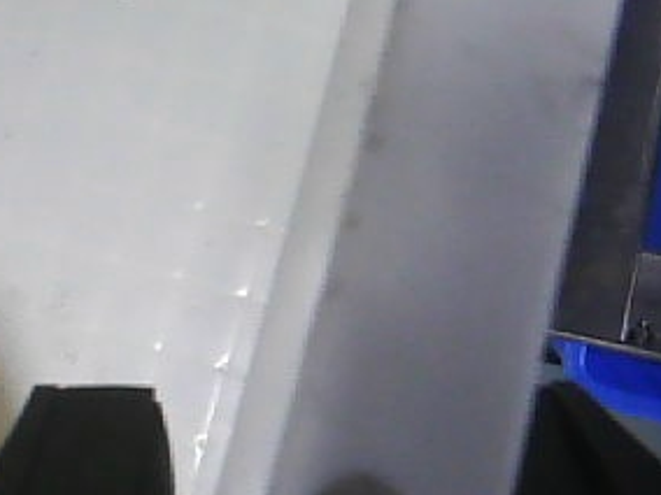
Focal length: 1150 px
1. What is the true 3D distance from point column 592, row 298 to point column 122, row 445?
10.6 inches.
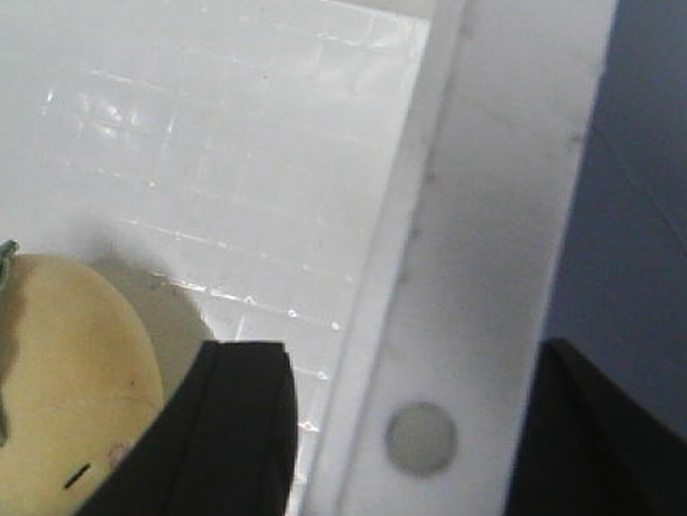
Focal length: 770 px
2. What is the true 3D distance from point column 385, row 175 to point column 331, row 111?
1.3 inches.
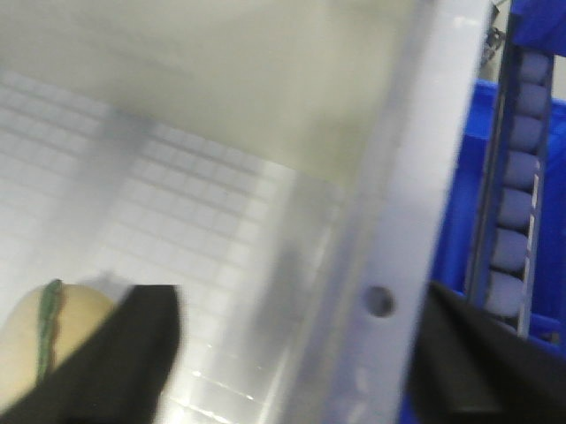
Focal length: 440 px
3. What is the true 3D distance from point column 175, row 366 to point column 483, row 22?
9.3 inches.
